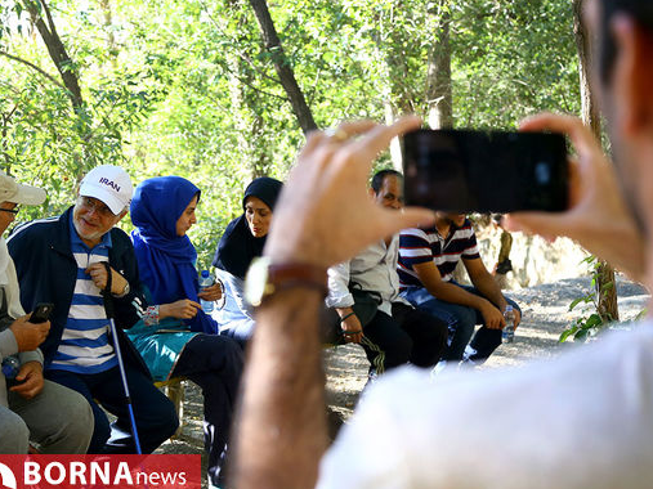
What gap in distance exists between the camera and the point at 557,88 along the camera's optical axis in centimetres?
1258

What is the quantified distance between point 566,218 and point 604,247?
0.07 m

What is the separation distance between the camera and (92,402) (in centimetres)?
413

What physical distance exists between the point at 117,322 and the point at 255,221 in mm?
1134

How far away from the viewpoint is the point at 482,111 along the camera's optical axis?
45.5 ft

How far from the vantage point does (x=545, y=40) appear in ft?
38.0

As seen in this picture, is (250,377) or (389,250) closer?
(250,377)

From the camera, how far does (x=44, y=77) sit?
10.7m

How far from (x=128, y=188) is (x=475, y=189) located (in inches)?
137

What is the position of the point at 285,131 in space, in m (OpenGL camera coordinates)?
(-0.59, 1.61, -12.05)

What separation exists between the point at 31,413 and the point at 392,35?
8.09 metres

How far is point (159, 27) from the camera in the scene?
13858mm

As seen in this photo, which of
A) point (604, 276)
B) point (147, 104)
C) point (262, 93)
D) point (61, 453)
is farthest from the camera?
point (262, 93)

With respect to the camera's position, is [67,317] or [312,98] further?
[312,98]

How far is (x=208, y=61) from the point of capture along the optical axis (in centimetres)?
1182

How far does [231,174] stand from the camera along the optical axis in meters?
13.3

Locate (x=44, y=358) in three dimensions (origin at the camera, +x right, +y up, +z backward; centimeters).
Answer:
(-138, -56, -411)

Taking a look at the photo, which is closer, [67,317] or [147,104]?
[67,317]

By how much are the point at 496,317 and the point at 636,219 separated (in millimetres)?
5248

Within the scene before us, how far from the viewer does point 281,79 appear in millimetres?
9220

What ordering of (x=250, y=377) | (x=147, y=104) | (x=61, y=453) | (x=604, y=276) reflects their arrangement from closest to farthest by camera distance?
1. (x=250, y=377)
2. (x=61, y=453)
3. (x=604, y=276)
4. (x=147, y=104)

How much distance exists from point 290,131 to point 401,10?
2464 mm

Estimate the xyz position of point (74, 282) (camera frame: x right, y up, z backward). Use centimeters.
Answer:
(-128, -19, -426)
